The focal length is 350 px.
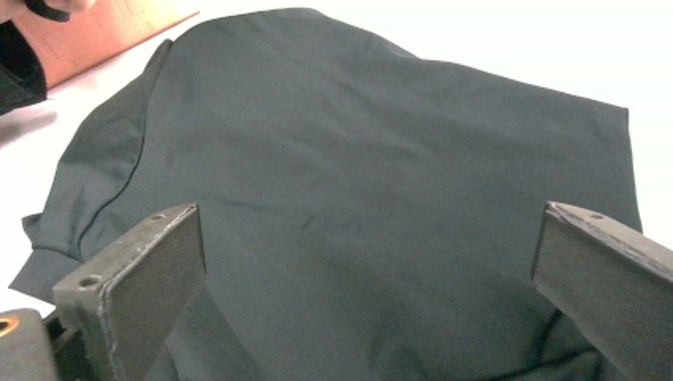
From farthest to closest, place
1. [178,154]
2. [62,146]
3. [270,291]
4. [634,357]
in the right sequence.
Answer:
[62,146] > [178,154] > [270,291] > [634,357]

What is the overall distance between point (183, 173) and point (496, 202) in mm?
166

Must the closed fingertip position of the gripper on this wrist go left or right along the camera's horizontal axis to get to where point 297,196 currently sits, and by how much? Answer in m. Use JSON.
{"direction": "left", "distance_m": 0.029}

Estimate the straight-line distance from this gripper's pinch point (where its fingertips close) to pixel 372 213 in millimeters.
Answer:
55

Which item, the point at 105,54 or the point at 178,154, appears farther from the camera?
the point at 105,54

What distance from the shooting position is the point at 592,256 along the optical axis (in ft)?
0.261

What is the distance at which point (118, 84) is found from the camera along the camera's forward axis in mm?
294

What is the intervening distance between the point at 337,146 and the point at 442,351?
0.365 feet

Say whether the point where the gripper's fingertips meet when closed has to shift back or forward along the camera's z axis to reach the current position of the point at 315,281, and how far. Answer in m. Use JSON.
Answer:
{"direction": "forward", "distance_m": 0.041}

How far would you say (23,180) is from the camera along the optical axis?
0.759 feet

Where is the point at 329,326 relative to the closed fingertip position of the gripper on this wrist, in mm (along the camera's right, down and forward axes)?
(-11, 49, 29)

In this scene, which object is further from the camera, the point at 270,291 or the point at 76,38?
the point at 76,38

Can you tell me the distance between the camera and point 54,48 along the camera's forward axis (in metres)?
0.286

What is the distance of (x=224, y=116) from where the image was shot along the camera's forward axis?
214 mm

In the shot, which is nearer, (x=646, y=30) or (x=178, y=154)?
(x=178, y=154)

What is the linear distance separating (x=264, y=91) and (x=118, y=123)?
10.6cm

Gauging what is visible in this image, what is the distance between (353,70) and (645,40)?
0.710 feet

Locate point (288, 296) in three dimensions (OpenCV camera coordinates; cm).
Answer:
(-2.1, 4.7, 15.1)

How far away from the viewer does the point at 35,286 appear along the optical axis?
0.173m

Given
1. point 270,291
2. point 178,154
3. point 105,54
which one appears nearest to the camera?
point 270,291

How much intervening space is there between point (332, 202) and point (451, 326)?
7.8cm

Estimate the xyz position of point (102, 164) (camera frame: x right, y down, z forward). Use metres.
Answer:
(-0.149, -0.016, 0.218)

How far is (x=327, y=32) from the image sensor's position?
240 millimetres

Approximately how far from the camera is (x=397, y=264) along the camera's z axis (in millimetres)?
150

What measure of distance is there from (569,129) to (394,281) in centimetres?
10.7

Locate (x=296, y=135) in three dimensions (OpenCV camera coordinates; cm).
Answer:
(-2.3, -3.1, 19.7)

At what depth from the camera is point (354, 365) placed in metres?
0.131
